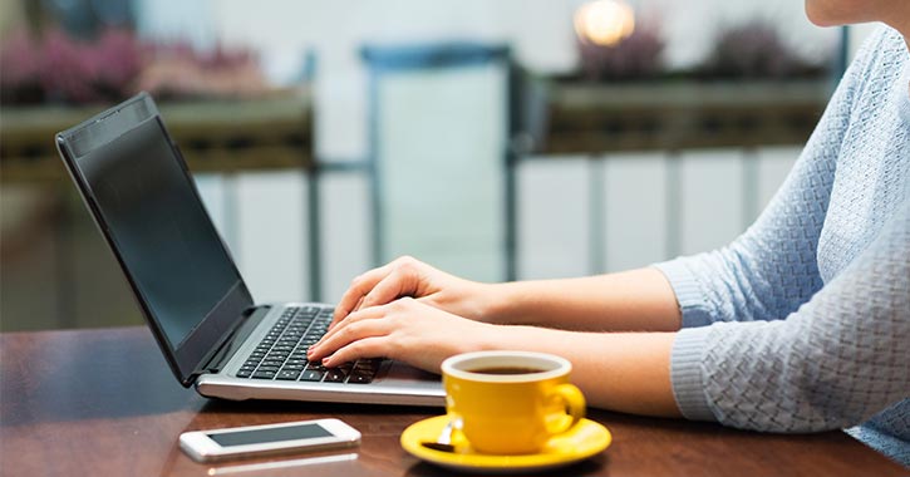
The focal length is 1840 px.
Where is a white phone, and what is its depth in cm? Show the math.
Location: (267, 439)
Edge pixels: (180, 446), (359, 433)
Size in pixels = √((359 − 180)² + (446 − 433)²) = 179 px
True size ≈ 13.2 cm
Distance = focal length × true size ÷ size in pixels = 1840 × 13.2 ÷ 179 = 135.7 cm
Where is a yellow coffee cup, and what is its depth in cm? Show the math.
Location: (510, 399)
Edge pixels: (446, 394), (584, 406)
Size in pixels = √((584 − 446)² + (406 − 394)²) = 139 px
True size ≈ 9.6 cm
Distance = focal length × true size ÷ size in pixels = 1840 × 9.6 ÷ 139 = 127.1 cm
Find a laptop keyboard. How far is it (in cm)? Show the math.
Location: (294, 352)
Edge pixels: (257, 345), (380, 363)
Size in pixels = √((380 − 257)² + (363 − 345)²) = 124 px
True size ≈ 10.4 cm
Distance = focal length × true size ÷ size in pixels = 1840 × 10.4 ÷ 124 = 154.3 cm
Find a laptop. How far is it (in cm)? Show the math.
Location: (207, 278)
Edge pixels: (64, 131), (343, 402)
Size in pixels = √((343 − 64)² + (402 − 131)²) = 389 px
True size ≈ 32.2 cm
Distance = focal length × true size ÷ size in pixels = 1840 × 32.2 ÷ 389 = 152.3 cm
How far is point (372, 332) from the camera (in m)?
1.483
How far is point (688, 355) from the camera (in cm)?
139.9
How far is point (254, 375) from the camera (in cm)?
146.5
